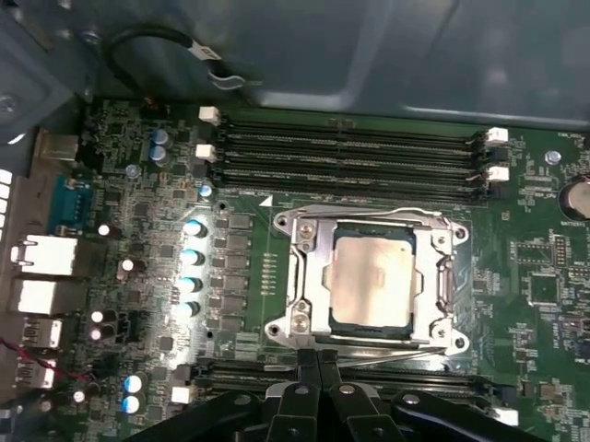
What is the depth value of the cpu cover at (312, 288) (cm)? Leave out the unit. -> 18.2
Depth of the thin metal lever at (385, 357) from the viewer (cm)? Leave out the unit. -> 18.1
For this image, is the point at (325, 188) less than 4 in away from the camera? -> No.
